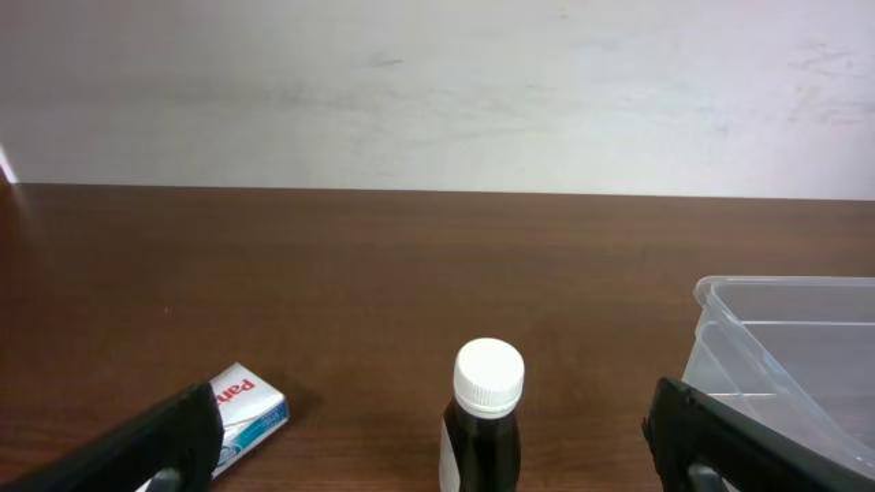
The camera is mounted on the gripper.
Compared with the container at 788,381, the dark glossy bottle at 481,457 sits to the left in the photo.
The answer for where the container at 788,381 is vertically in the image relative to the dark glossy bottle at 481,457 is up.
